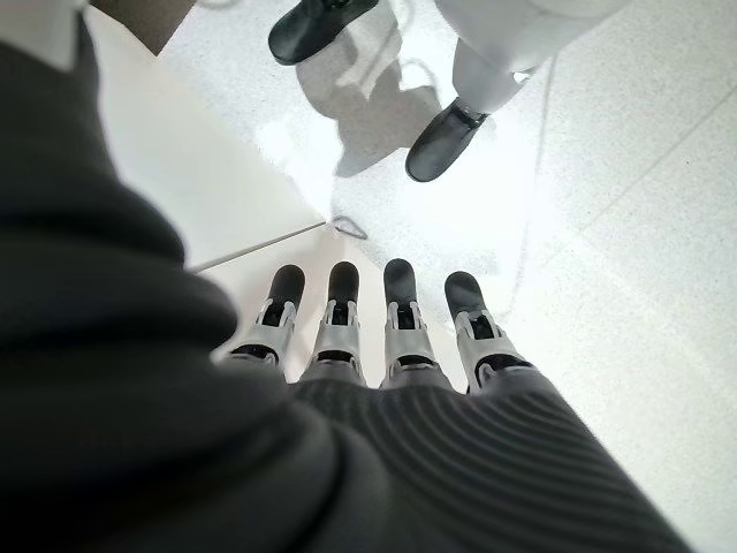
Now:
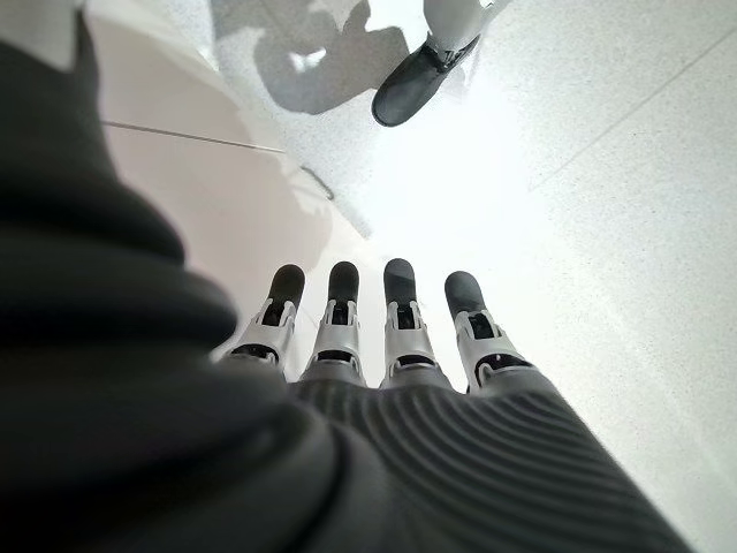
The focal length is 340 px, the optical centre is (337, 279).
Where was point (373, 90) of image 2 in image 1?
[406, 149]
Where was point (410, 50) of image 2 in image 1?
[441, 110]
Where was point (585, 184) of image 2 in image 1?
[641, 218]
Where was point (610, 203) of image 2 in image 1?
[672, 235]
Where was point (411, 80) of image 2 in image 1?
[442, 137]
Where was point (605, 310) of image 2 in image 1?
[682, 349]
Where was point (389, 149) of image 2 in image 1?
[426, 203]
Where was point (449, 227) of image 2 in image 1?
[496, 274]
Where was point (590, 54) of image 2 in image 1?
[626, 89]
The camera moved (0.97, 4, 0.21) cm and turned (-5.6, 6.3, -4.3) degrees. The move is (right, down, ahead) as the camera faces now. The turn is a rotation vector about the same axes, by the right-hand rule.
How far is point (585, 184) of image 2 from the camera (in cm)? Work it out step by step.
Same point in image 1: (641, 218)
Lens distortion: small
With the camera's turn undone = (641, 218) rotated by (5.6, -6.3, 4.3) degrees = (589, 210)
Parallax in y = 210 - 184 = 26 px
Pixels from centre = 210 - 279 = -69 px
Depth = (focal length * move down - pixels from centre * move ahead) / parallax = (340 * 4 - (-69) * 0.21) / 26 = (1360 - (-14.49)) / 26 = 1374.49 / 26 = 52.9 cm
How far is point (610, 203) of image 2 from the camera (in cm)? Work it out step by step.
Same point in image 1: (672, 235)
Lens distortion: small
With the camera's turn undone = (672, 235) rotated by (5.6, -6.3, 4.3) degrees = (612, 229)
Parallax in y = 229 - 203 = 26 px
Pixels from centre = 229 - 279 = -50 px
Depth = (focal length * move down - pixels from centre * move ahead) / parallax = (340 * 4 - (-50) * 0.21) / 26 = (1360 - (-10.5)) / 26 = 1370.5 / 26 = 52.7 cm
